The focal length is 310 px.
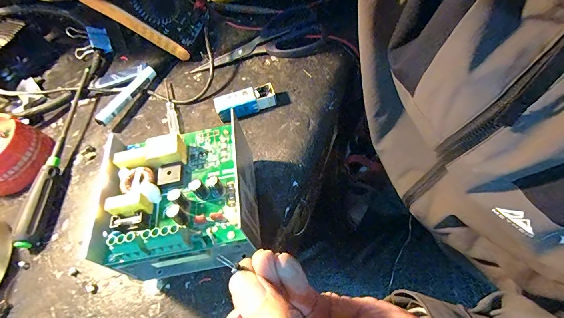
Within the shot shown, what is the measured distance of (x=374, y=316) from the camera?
0.574 ft

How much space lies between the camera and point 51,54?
486 mm

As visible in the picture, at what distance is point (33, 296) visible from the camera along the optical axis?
28.3 centimetres

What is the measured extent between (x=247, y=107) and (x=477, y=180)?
9.12 inches

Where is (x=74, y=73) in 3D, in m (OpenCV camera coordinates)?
(-0.309, -0.127, 0.455)

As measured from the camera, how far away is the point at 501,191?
216mm

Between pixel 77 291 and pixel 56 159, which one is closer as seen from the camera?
pixel 77 291

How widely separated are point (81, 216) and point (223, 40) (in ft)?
0.921

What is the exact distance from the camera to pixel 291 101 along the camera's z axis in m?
0.359

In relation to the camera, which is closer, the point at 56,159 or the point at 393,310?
the point at 393,310

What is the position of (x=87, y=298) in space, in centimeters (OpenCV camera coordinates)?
(-17.3, 12.4, 27.2)

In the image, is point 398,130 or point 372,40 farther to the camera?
point 398,130

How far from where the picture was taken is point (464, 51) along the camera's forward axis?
0.177m

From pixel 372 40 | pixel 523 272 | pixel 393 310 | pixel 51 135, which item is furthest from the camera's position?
pixel 51 135

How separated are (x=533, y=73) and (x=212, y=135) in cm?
22.7

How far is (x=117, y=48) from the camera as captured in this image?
457 millimetres

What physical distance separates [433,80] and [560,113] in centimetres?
6.8

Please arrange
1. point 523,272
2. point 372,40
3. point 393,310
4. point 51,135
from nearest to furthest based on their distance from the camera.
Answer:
point 393,310, point 372,40, point 523,272, point 51,135

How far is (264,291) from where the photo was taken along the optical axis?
143 mm

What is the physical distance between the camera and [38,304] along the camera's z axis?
0.913ft

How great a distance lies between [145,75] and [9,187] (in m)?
0.200

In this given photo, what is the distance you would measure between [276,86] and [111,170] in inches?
8.12

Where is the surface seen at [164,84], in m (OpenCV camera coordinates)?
(-0.156, -0.099, 0.405)
